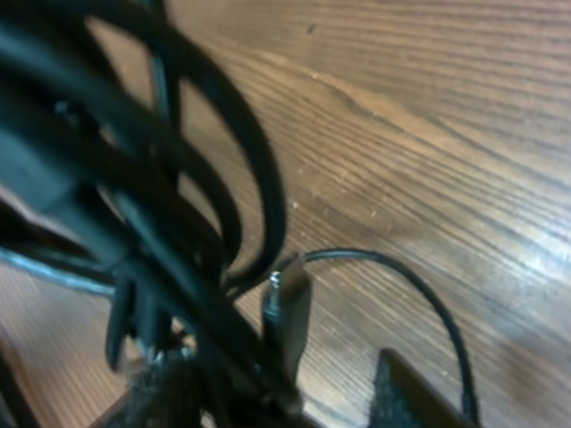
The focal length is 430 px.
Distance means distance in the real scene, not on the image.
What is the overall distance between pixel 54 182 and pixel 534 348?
0.206m

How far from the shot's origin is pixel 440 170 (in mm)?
232

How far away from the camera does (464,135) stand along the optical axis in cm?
22.9

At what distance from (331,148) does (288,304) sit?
177 mm

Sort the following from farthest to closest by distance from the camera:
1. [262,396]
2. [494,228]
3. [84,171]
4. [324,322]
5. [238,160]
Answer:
[238,160], [324,322], [494,228], [262,396], [84,171]

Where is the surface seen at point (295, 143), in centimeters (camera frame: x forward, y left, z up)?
(28.6, -0.7, 4.7)

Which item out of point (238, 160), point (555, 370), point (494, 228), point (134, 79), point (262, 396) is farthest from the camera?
point (134, 79)

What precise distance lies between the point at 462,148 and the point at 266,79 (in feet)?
0.490

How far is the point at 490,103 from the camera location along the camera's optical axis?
224 mm

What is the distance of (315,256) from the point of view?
0.864ft

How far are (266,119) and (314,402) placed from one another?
7.30 inches

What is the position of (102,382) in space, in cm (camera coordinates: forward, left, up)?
(34.6, 14.6, -13.4)

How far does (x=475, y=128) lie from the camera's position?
8.90 inches

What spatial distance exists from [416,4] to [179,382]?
25.9cm

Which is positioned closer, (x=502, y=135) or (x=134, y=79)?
(x=502, y=135)

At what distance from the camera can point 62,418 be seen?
366 millimetres

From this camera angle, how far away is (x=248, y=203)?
0.977ft

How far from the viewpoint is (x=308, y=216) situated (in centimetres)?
27.2

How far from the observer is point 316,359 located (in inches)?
9.92

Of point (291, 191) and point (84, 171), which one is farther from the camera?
point (291, 191)

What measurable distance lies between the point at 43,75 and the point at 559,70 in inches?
9.01

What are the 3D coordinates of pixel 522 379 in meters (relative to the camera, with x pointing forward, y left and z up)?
(0.195, -0.109, -0.076)

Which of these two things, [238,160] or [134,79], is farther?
[134,79]
